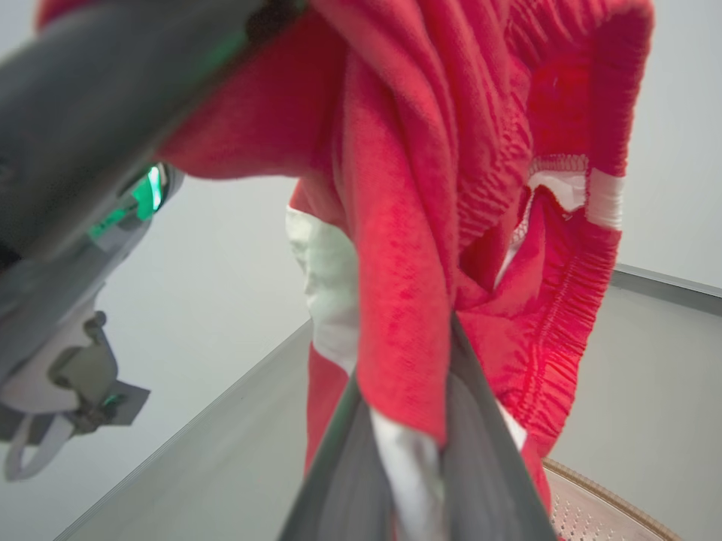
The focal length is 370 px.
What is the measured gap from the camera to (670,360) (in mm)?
610

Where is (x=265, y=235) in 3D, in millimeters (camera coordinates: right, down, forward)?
(-182, -67, 741)

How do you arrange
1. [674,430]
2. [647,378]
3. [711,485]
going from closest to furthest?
[711,485], [674,430], [647,378]

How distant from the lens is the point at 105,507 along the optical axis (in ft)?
2.198

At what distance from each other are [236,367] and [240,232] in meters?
0.282

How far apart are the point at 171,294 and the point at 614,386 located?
781mm

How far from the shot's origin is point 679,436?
510mm

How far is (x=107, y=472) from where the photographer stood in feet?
2.154

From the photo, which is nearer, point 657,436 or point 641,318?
point 657,436

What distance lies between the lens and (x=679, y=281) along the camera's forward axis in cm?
63.9

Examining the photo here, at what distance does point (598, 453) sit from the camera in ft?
1.735

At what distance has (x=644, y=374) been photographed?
0.605m

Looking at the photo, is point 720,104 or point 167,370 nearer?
point 720,104

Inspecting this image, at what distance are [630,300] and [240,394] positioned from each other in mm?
869

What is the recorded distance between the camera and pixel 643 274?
0.686 meters

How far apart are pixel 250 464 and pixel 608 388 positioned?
65.6 centimetres

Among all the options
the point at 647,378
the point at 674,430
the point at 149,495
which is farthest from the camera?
the point at 149,495

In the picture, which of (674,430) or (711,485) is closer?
(711,485)

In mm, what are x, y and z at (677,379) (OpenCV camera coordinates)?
(556, 193, 580)

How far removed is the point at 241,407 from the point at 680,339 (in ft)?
2.908

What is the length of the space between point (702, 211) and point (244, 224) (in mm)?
807

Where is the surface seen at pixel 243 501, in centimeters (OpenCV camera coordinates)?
(-19.5, 38.7, 63.4)

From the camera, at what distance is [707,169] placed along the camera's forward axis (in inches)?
20.61
